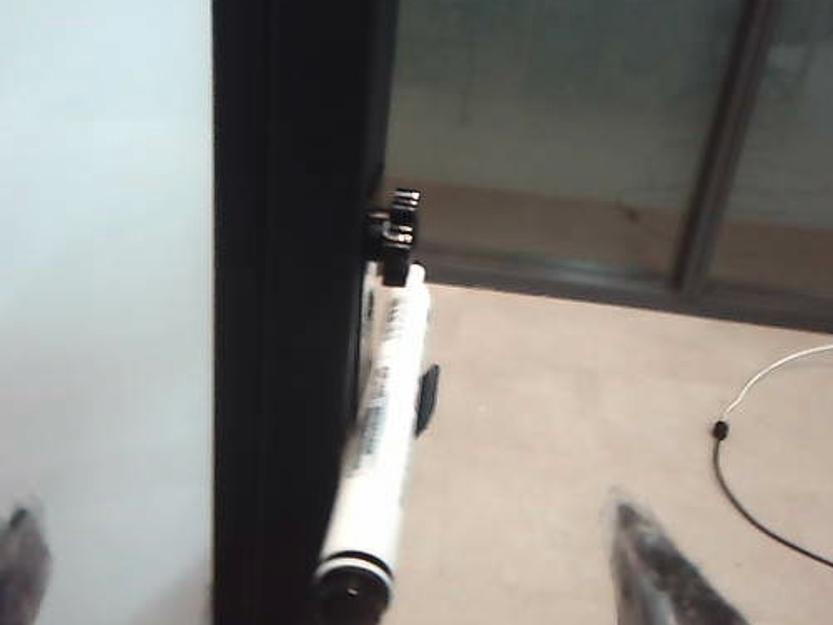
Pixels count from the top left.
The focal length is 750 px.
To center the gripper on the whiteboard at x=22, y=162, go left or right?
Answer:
Left.
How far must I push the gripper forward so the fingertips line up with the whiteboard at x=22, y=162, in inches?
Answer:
3.8 inches.
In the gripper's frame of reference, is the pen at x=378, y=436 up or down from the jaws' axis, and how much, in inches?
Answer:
Down: 2.1 inches.
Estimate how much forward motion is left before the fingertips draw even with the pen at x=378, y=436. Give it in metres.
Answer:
0.064 metres.
